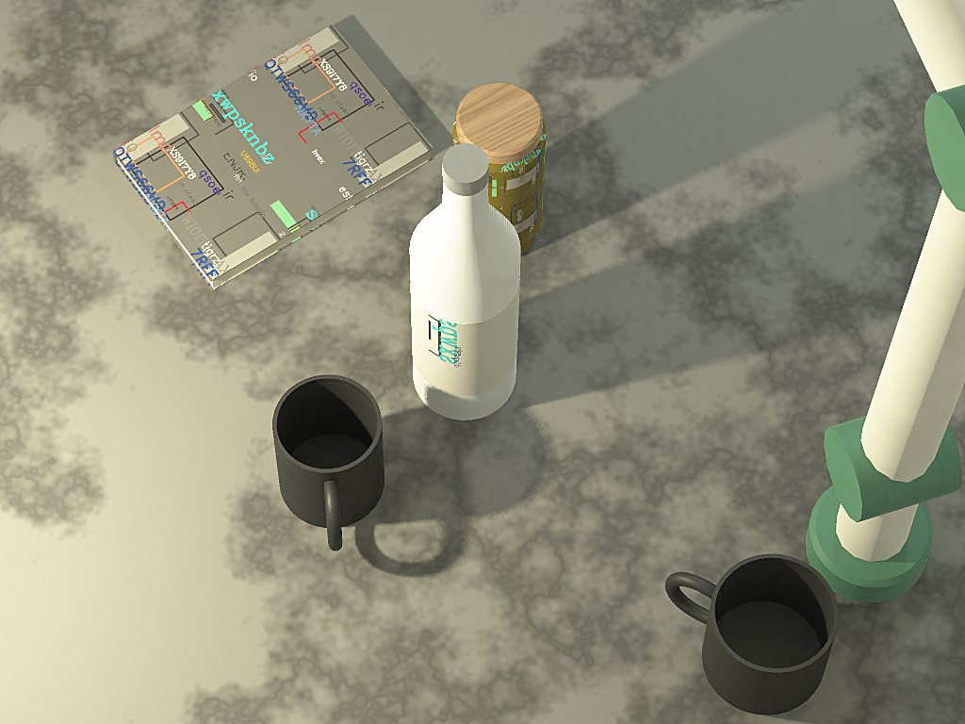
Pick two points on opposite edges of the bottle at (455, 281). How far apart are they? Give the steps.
Physical span ≈ 7.5 cm
Opposite edges: (410, 281), (519, 281)
Span in the image = 519 - 410 = 109 px
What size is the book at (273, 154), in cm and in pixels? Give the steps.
Physical span ≈ 20.4 cm
Opposite edges: (160, 222), (384, 88)
Span in the image = √((384 - 160)² + (222 - 88)²) = 261 px
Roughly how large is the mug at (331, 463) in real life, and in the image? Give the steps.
Physical span ≈ 12.0 cm
Opposite edges: (321, 376), (342, 544)
Span in the image = √((342 - 321)² + (544 - 376)²) = 169 px
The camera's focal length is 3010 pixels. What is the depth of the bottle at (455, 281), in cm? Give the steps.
Depth = focal length · physical span / span in the image = 3010 · 7.5 / 109 = 207.1 cm
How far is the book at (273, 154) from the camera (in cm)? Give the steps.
Depth = focal length · physical span / span in the image = 3010 · 20.4 / 261 = 235.3 cm
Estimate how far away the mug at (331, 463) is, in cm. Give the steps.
Depth = focal length · physical span / span in the image = 3010 · 12.0 / 169 = 213.7 cm
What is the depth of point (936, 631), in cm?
212.6
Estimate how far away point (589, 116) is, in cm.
232.0
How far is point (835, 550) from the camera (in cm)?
211.6
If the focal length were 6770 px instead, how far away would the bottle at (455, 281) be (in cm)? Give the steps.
Depth = focal length · physical span / span in the image = 6770 · 7.5 / 109 = 465.8 cm
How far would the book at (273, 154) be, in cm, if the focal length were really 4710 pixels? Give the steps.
Depth = focal length · physical span / span in the image = 4710 · 20.4 / 261 = 368.1 cm
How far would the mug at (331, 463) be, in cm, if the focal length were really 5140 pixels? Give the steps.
Depth = focal length · physical span / span in the image = 5140 · 12.0 / 169 = 365.0 cm
